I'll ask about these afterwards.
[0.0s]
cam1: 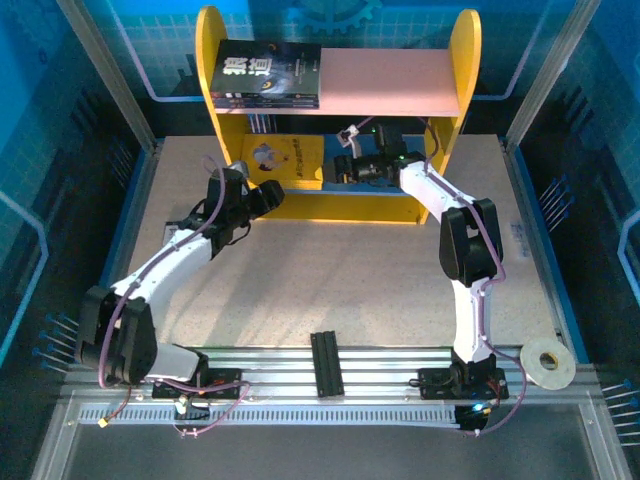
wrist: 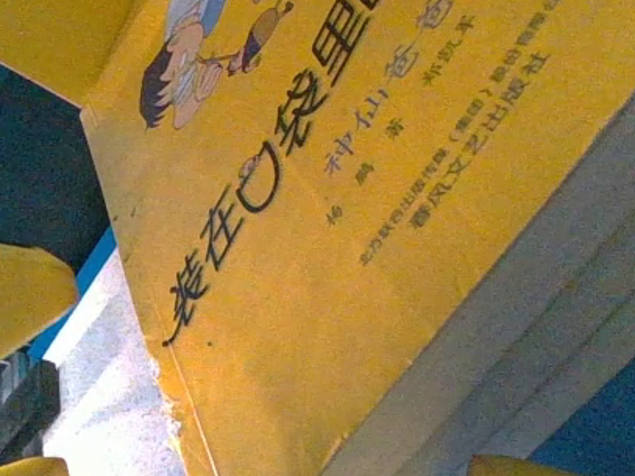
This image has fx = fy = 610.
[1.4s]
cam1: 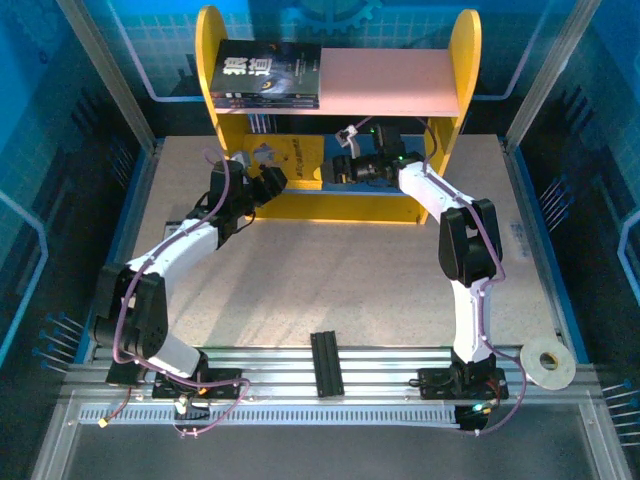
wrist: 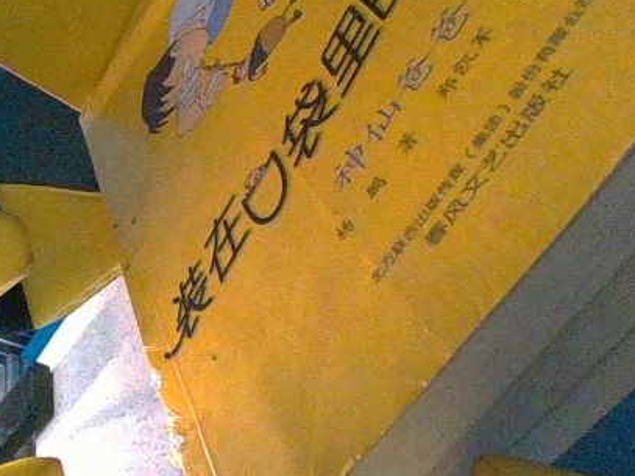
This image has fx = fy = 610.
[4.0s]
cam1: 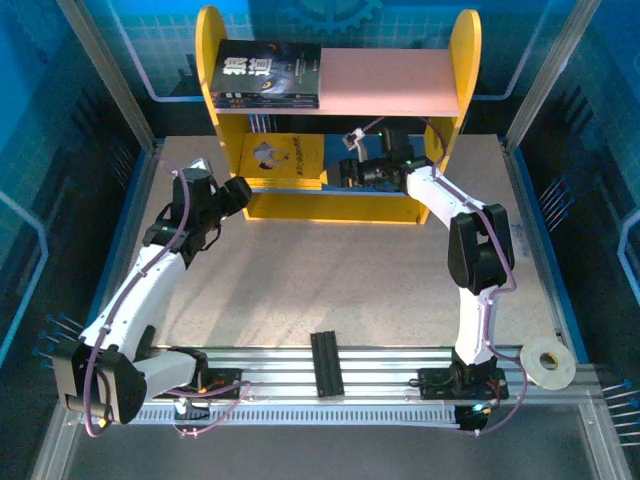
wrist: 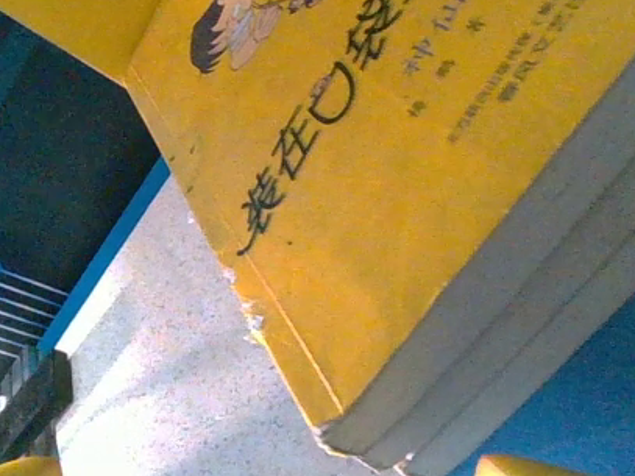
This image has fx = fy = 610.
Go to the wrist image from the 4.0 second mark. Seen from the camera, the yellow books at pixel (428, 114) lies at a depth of 0.109 m.
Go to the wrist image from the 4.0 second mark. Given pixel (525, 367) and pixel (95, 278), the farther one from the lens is pixel (95, 278).
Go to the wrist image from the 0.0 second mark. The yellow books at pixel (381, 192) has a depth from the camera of 0.094 m.
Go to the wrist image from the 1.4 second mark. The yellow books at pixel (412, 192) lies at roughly 0.090 m from the camera.
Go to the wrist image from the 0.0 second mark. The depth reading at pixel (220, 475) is 0.100 m.
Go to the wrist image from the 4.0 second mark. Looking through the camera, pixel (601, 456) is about 0.107 m away.
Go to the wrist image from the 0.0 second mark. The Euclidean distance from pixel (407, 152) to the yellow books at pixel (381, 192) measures 0.007 m.
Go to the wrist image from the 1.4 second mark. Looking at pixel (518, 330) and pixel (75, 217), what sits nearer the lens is pixel (518, 330).
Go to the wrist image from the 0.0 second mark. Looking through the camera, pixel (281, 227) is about 0.110 m away.
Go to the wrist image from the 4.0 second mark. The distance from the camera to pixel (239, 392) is 0.413 m.
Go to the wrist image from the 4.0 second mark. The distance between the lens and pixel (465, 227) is 0.096 m.
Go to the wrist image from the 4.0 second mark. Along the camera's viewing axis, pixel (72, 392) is 0.595 m out.
